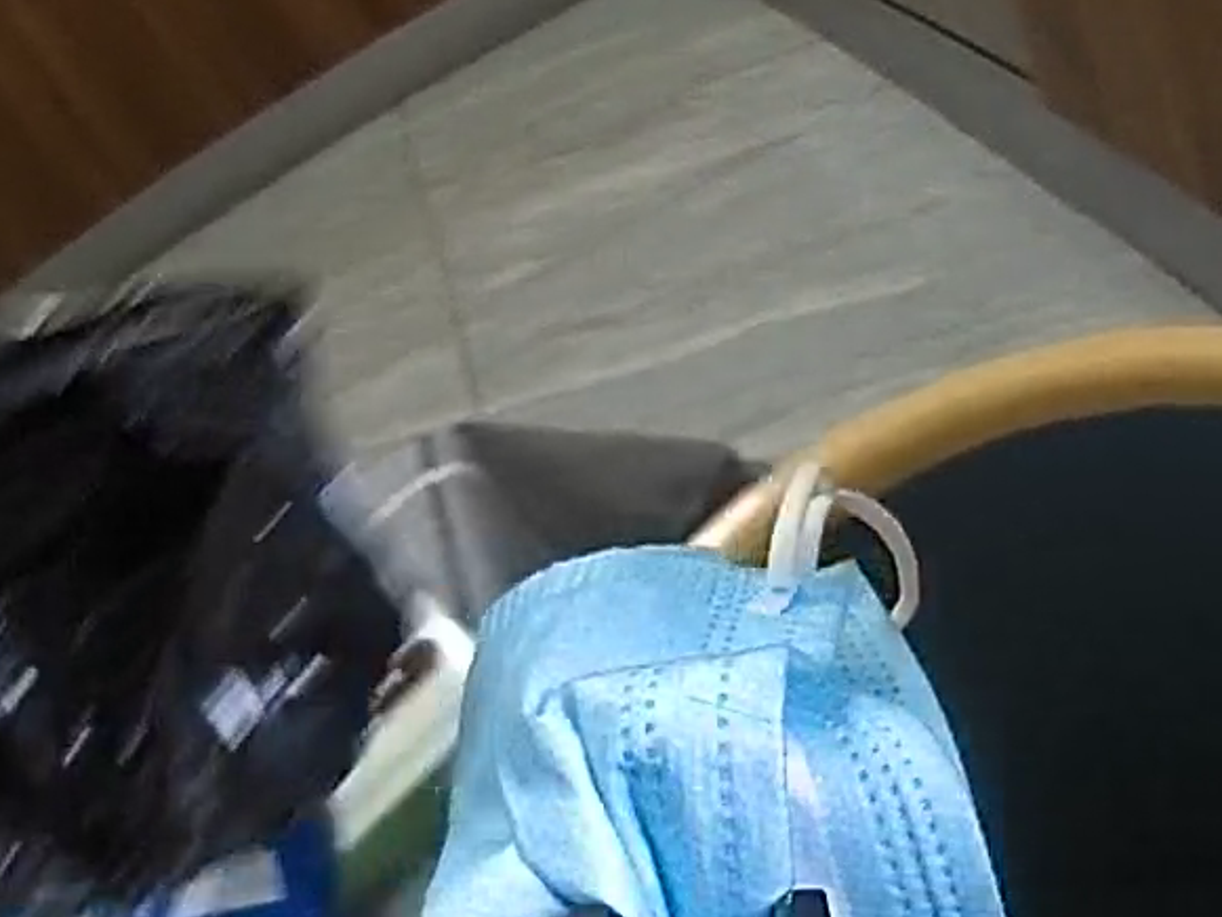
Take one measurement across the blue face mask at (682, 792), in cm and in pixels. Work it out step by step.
True size ≈ 5.5 cm
Opposite edges: (438, 864), (943, 717)
Size in pixels = sqrt((943 - 438)^2 + (864 - 717)^2) = 526 px
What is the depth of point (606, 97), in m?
1.34
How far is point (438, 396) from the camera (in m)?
1.04
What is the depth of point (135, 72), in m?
1.50
